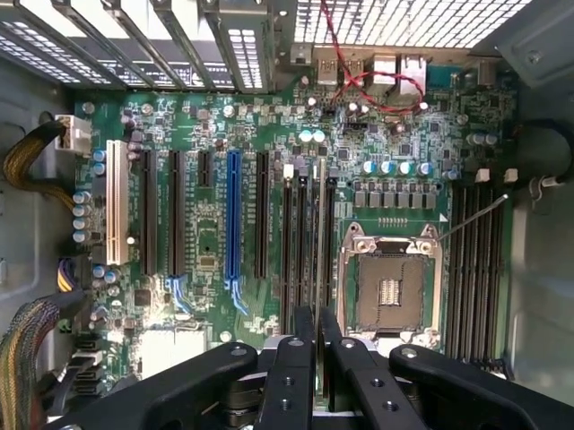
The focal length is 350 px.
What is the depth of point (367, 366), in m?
0.10
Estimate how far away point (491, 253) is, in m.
0.26
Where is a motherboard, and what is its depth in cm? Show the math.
Pixel: (230, 210)
Edges: (76, 242), (504, 207)
Apparent size = √((504 − 76)² + (242 − 207)²) = 429 px
True size ≈ 31.1 cm
Distance from the camera = focal length × true size ÷ apparent size = 350 × 31.1 ÷ 429 = 25.4 cm
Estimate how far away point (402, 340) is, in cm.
26.3
